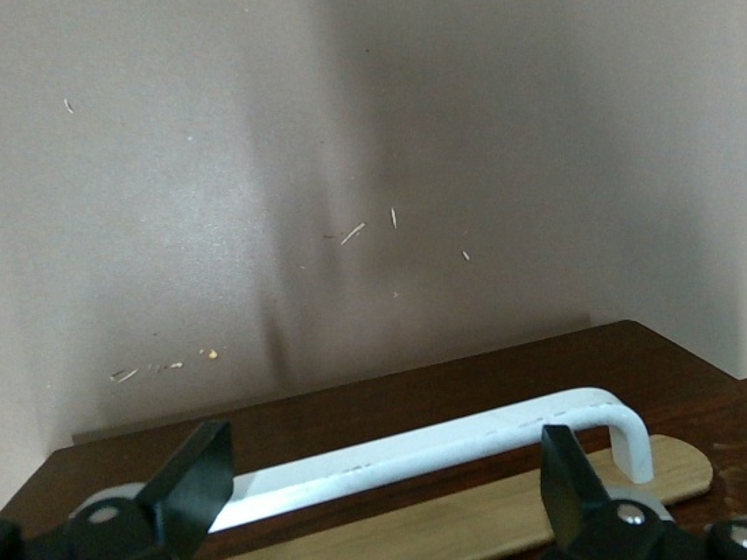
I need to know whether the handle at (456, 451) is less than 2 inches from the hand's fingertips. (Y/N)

Y

